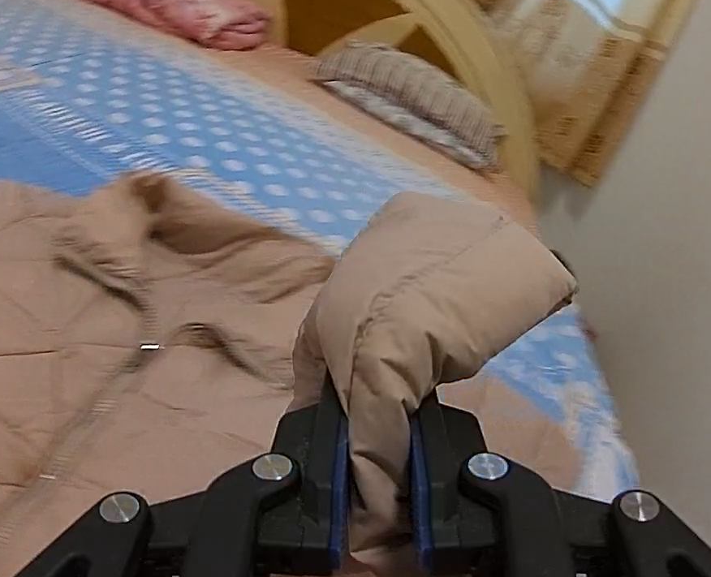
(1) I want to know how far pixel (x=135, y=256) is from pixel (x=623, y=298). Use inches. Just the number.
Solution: 77.0
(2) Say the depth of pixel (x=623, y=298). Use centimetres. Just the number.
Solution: 186.3
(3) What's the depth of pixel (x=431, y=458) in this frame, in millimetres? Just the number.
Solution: 85
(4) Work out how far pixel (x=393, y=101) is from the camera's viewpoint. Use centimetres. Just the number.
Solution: 136.9
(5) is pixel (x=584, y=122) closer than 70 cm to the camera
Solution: no
